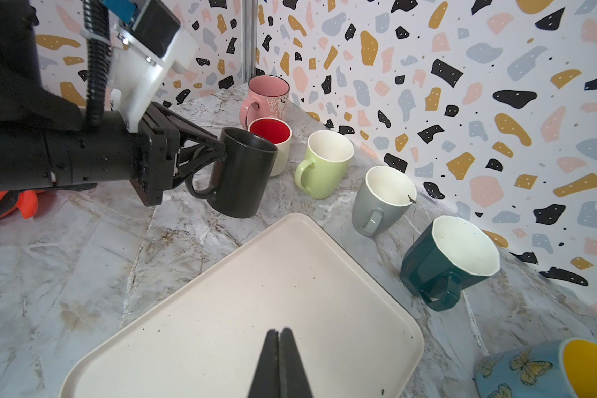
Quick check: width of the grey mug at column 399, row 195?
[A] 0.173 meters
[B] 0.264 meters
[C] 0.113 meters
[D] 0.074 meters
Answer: [D]
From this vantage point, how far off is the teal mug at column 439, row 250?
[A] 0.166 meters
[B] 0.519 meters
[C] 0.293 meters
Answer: [C]
